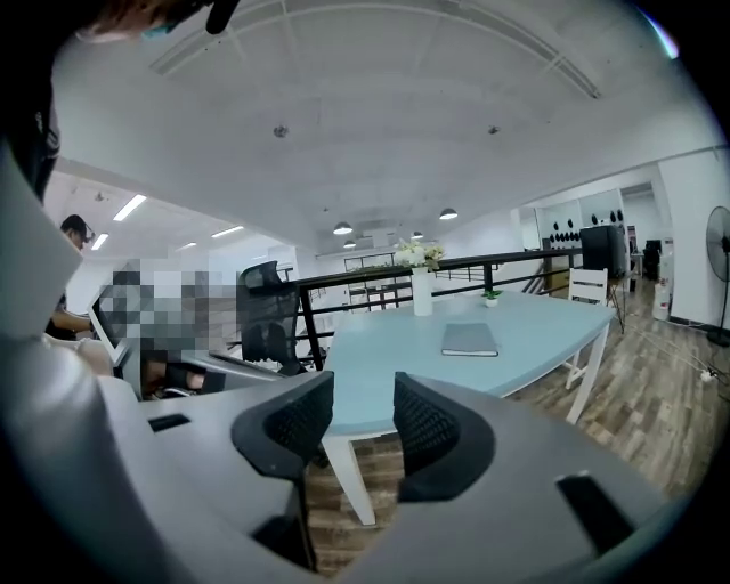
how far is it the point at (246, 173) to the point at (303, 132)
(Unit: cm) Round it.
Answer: 121 centimeters
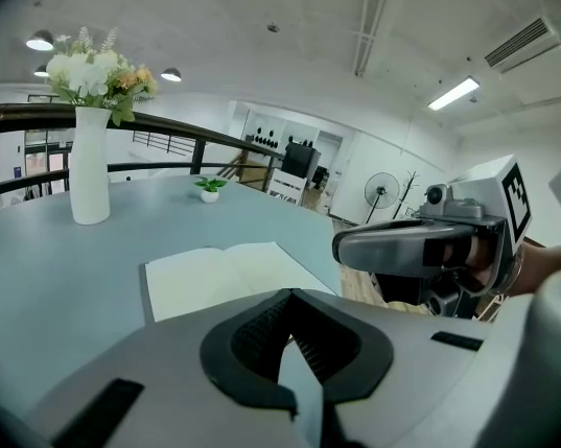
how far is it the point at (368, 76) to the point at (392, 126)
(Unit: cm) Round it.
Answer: 128 centimeters
